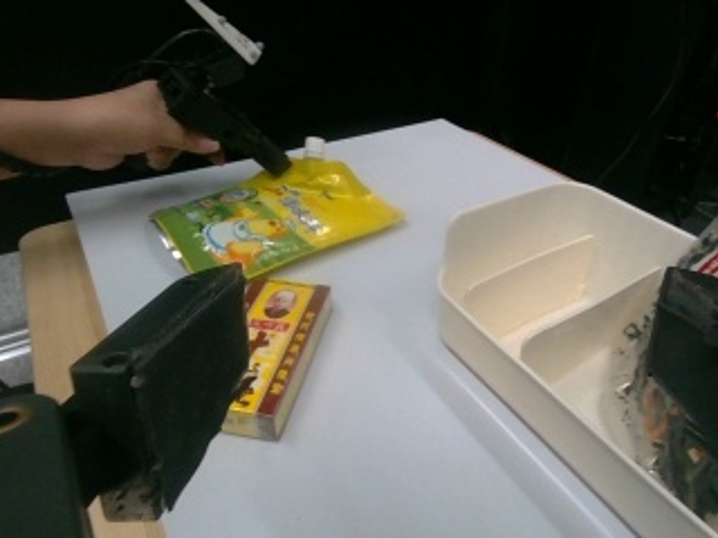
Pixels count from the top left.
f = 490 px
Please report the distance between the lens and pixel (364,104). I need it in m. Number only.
1.427

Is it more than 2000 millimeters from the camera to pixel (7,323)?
no

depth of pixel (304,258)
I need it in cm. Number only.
43.7

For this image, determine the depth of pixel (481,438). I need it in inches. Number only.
11.3

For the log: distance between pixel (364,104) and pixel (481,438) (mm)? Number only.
1282

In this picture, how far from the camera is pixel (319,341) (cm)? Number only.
35.2

